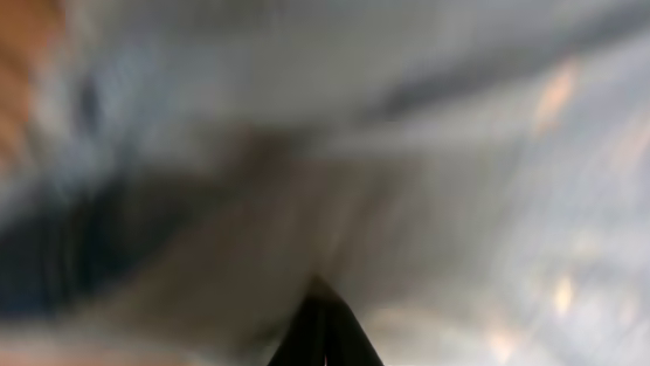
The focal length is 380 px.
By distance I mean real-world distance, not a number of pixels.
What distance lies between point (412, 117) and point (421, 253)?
3.5 centimetres

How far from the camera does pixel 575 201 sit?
86 millimetres

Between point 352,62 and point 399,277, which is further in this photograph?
point 399,277

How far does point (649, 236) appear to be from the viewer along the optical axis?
0.302ft

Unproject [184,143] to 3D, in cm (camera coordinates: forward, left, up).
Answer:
(7.5, 2.8, 0.8)

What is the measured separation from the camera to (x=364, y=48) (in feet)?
0.220

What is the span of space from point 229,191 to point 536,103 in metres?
0.064

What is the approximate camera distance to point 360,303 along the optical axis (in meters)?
0.098

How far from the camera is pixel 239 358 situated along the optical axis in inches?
4.15

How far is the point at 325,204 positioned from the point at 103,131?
0.046 meters

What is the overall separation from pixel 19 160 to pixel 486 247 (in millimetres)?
103

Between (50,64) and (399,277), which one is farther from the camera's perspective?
(399,277)

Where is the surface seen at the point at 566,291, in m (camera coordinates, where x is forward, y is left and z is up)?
(0.101, -0.065, -0.029)

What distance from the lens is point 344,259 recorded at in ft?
0.298

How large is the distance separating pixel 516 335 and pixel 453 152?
0.065 meters

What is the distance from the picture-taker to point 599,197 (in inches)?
3.36

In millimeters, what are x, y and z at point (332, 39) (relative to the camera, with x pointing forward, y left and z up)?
(66, -1, 25)

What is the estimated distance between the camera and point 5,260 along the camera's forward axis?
86 millimetres

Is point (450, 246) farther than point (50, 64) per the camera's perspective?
Yes

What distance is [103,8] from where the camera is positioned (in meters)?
0.062
